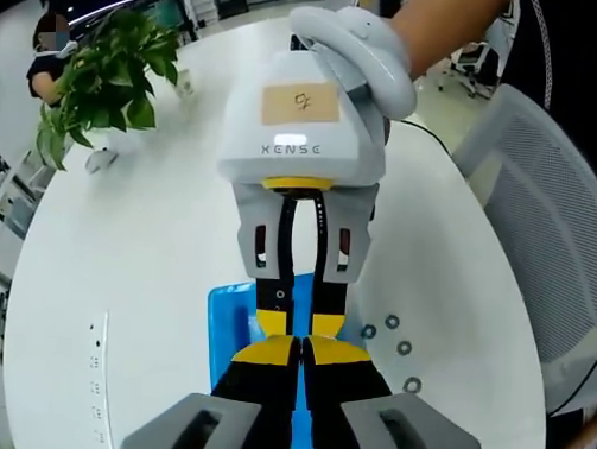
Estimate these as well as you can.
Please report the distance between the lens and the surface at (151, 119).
approximately 0.41 m
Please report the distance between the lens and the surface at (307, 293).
approximately 0.25 m
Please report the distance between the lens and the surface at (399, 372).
approximately 0.21 m
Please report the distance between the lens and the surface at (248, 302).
approximately 0.26 m
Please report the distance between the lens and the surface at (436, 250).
approximately 0.27 m
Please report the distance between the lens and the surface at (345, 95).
approximately 0.08 m
